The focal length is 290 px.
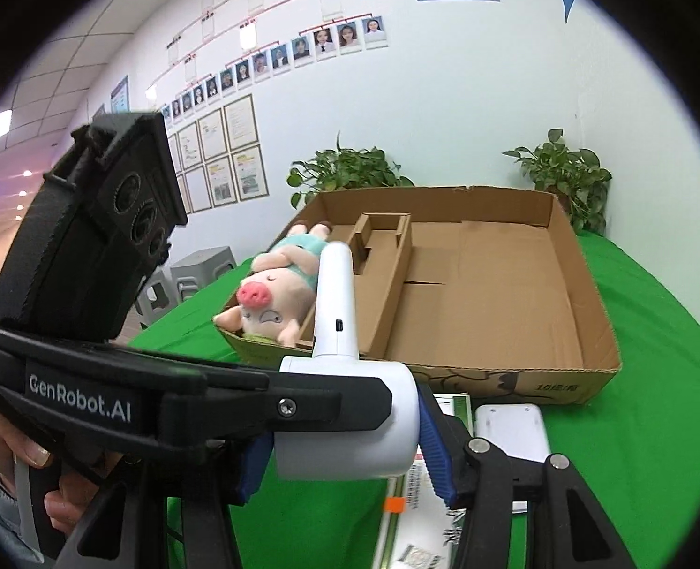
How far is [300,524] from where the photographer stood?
0.17 metres

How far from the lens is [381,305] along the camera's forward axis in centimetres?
33.8

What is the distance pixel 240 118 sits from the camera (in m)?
1.44

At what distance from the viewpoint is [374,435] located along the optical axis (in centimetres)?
8.9

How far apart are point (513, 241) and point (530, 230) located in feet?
0.20

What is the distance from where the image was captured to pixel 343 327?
14.1 centimetres

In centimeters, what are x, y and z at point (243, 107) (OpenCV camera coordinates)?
(-62.1, -106.9, 139.2)

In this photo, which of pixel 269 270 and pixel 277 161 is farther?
pixel 277 161

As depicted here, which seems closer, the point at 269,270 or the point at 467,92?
the point at 269,270

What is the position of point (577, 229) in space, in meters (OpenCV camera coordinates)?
(0.836, -0.225, 0.804)

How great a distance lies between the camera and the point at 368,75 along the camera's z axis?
3.698 feet

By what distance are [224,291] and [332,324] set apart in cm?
60.2

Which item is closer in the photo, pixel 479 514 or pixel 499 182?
pixel 479 514

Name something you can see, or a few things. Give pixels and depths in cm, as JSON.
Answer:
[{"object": "leaflet", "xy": [415, 540], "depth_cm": 12.6}, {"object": "cardboard box", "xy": [575, 381], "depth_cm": 19.9}, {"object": "plush pig", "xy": [274, 296], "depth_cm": 33.3}]

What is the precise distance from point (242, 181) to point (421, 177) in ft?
3.48

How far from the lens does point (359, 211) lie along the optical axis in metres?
0.58

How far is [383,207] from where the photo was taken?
559 millimetres

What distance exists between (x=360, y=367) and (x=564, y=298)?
37.6cm
